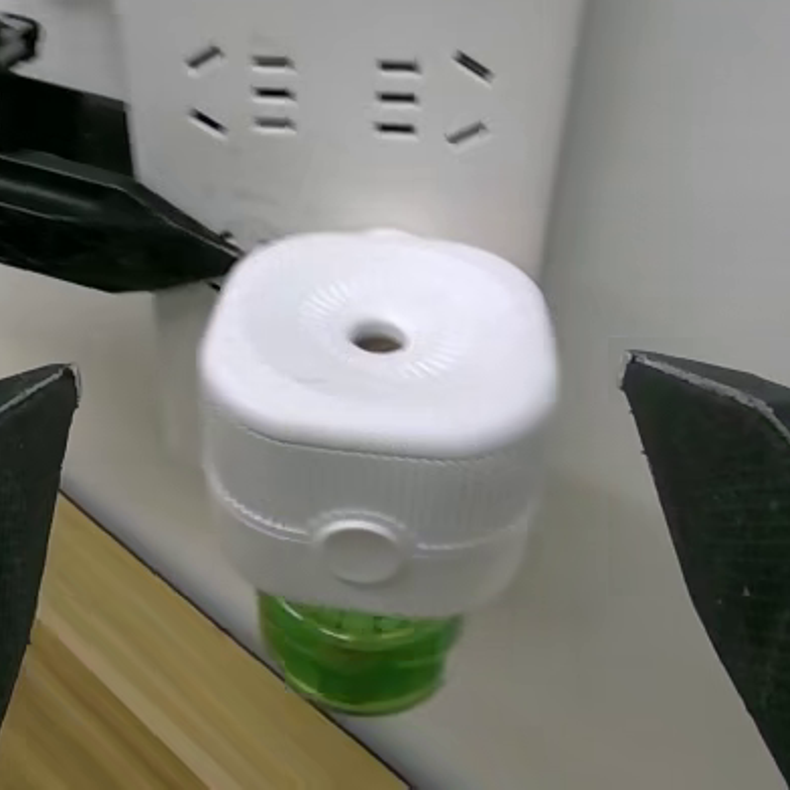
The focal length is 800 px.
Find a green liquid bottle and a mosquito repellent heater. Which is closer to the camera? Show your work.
Green liquid bottle: pixel (360, 651), depth ≈ 13.9 cm
Mosquito repellent heater: pixel (374, 395), depth ≈ 11.1 cm
Compare the depths: 11.1 < 13.9
Closer to the camera: mosquito repellent heater
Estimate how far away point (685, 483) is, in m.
0.09
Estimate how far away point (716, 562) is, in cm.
8.3
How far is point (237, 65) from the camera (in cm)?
15.1
